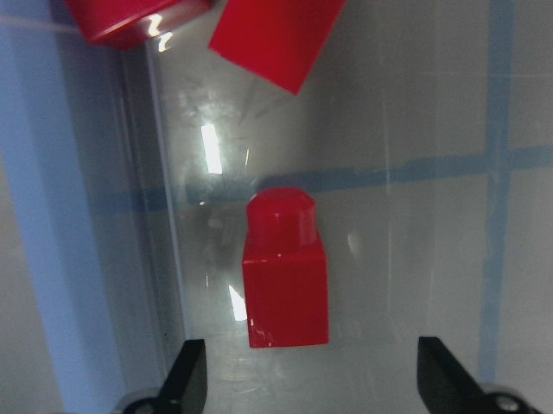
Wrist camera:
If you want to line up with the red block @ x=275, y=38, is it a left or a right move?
left
